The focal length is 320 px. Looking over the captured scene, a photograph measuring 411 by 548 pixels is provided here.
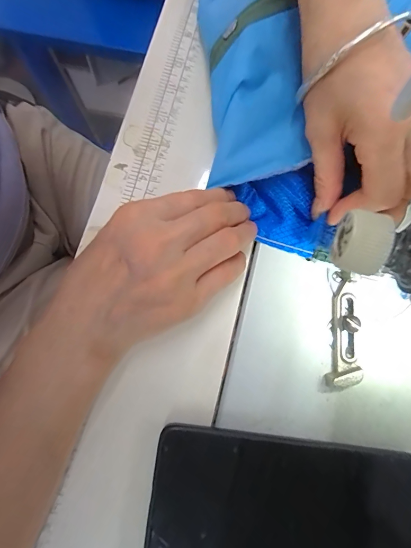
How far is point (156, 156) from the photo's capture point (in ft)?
0.804

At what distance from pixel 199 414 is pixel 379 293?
0.147 metres

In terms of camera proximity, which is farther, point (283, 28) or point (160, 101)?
point (160, 101)

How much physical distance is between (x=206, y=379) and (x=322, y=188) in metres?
0.148

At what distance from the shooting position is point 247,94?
0.212 metres

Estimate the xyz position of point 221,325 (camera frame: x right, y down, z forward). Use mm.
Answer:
(11, 35, 219)

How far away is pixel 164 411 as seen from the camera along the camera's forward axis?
0.206m

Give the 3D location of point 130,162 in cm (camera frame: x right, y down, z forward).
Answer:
(-5.8, -8.6, 24.3)

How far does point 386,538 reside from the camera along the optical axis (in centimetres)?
18.6

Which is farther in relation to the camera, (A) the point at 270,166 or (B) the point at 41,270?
(B) the point at 41,270

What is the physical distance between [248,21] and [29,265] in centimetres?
35.7

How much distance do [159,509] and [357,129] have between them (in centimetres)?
24.1

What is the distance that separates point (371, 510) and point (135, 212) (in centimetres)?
22.9

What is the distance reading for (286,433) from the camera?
0.204 metres

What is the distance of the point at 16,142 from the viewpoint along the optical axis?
41.2 centimetres

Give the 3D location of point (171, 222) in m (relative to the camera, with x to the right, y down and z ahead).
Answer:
(-0.019, -0.029, 0.176)

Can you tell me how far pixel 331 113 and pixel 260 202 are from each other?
7.3 centimetres

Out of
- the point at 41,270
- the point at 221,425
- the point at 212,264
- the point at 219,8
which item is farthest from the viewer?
the point at 41,270

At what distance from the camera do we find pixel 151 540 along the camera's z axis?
0.181 metres

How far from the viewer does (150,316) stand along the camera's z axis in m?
0.178

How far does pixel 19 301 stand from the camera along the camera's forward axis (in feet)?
1.271

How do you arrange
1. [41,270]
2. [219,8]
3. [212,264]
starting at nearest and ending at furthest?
[212,264] → [219,8] → [41,270]

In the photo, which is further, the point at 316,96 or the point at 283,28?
the point at 283,28
